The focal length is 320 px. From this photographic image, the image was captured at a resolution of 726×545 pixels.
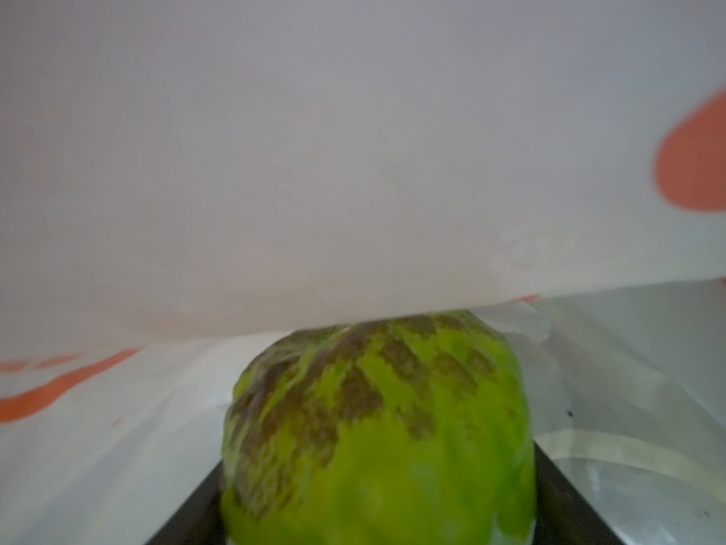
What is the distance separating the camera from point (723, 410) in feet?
0.282

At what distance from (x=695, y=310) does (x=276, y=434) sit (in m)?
0.121

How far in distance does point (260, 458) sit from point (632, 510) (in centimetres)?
11.6

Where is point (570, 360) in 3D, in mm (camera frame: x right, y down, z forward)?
(71, 28, 105)

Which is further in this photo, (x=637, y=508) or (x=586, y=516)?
(x=637, y=508)

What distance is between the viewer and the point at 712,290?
0.087m

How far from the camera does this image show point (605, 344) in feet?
0.328

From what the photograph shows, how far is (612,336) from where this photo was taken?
0.099 meters

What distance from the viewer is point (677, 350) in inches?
3.58

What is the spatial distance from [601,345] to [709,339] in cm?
2.8

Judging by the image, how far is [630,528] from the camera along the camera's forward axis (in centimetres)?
9.7

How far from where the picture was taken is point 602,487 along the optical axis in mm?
101

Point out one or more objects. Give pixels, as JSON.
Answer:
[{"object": "round green fruit", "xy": [378, 422]}]

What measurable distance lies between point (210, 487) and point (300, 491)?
0.023 metres

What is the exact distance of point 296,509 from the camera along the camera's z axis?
58 mm

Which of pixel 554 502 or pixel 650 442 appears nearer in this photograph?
pixel 554 502

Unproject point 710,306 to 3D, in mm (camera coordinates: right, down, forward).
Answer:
(104, 10, 87)
